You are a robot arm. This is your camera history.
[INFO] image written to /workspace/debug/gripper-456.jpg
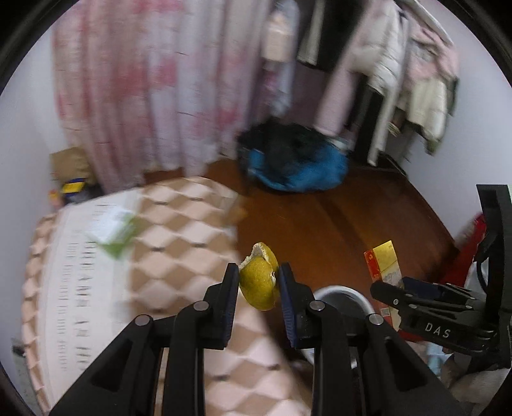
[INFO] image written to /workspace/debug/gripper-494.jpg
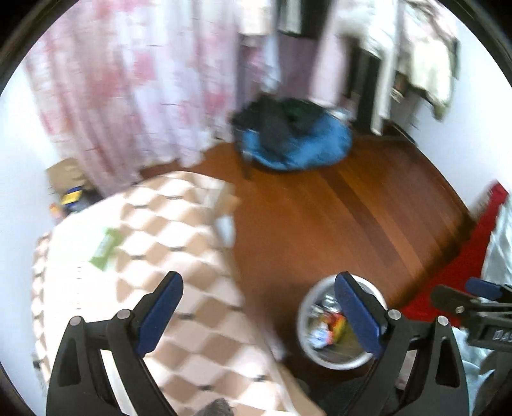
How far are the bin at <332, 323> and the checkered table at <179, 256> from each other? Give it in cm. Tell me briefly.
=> Roughly 50.9 cm in a straight line.
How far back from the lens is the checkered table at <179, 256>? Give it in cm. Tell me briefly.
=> Its depth is about 31.3 cm.
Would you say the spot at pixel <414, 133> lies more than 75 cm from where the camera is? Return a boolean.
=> True
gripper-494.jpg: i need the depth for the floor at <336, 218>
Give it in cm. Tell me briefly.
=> The depth is 88.8 cm.
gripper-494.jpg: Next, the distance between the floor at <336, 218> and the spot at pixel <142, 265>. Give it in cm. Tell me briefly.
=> I get 83.1 cm.
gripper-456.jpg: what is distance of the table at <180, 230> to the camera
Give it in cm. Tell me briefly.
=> Its depth is about 37.1 cm.
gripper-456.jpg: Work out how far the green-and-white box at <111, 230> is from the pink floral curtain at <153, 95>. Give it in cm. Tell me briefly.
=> I get 80.0 cm.
